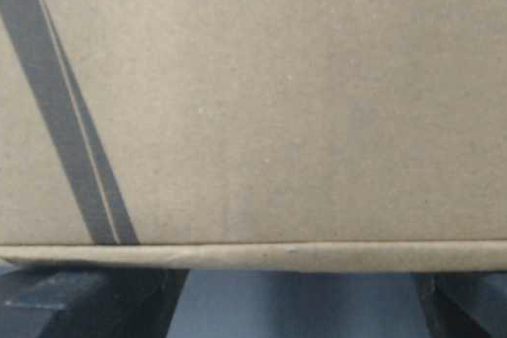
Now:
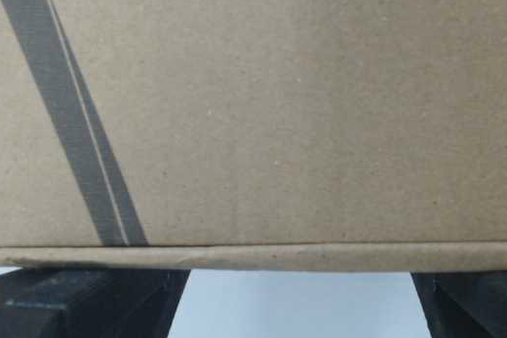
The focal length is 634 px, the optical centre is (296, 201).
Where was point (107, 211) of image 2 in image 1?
moved
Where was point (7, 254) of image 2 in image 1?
moved
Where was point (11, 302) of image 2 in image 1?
on the gripper
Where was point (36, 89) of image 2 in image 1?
moved
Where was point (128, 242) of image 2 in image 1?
moved
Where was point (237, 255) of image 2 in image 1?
moved
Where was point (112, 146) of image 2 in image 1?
moved
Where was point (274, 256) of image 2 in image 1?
moved
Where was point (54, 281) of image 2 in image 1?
on the gripper
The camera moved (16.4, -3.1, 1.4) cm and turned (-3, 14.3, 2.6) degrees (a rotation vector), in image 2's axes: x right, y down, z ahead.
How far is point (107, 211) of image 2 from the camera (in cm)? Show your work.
Same point in image 1: it moved, so can't triangulate
Depth ≈ 9.7 cm
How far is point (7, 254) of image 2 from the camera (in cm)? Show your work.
Same point in image 1: it moved, so can't triangulate
Depth ≈ 10.0 cm
